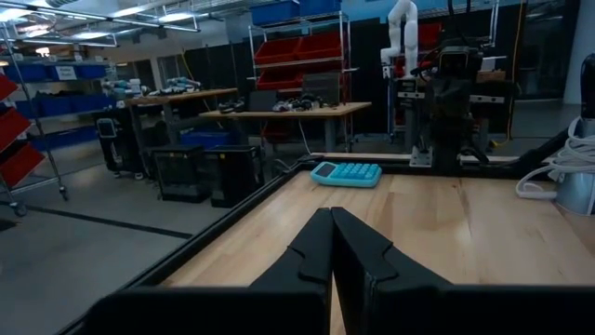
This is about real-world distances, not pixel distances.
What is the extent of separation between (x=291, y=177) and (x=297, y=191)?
9.4 centimetres

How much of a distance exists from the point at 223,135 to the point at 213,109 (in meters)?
0.688

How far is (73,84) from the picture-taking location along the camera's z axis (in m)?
4.559

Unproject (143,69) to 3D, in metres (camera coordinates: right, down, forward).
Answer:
(-2.719, -1.762, 5.212)

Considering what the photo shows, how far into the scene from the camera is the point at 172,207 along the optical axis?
2784mm

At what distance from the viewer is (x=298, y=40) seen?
349.5 cm

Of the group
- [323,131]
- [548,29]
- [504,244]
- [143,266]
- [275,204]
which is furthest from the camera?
[548,29]

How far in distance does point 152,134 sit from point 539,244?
3716 millimetres

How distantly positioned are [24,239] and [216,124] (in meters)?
2.035

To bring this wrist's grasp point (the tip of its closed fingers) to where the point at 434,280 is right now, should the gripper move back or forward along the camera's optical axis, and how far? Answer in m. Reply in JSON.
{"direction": "back", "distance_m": 0.051}

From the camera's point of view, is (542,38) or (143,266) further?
(542,38)

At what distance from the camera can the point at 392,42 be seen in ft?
8.113

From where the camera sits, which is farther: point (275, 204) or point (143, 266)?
point (143, 266)

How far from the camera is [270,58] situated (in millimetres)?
3546

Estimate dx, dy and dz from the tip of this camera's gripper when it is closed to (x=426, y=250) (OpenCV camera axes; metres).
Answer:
(0.169, 0.094, 0.313)

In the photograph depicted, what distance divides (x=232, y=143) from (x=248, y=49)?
1857mm

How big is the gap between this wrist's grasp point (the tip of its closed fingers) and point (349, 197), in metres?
0.523

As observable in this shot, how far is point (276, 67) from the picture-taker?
11.715ft

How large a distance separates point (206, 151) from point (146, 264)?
1.109 m

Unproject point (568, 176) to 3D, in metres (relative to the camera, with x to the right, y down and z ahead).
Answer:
(0.449, 0.010, 0.497)

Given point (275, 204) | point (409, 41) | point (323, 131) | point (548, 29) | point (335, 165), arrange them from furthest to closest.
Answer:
point (548, 29)
point (323, 131)
point (409, 41)
point (335, 165)
point (275, 204)

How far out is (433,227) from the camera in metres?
0.479

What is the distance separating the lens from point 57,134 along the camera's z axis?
3854 mm

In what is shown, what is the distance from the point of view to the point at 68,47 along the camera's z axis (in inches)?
191.73

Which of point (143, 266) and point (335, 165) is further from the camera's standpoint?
point (143, 266)

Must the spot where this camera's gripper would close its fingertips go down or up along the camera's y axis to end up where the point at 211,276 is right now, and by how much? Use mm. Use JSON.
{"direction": "down", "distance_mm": 126}

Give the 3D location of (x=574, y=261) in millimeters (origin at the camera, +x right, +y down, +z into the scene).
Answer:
(341, 114, 370)
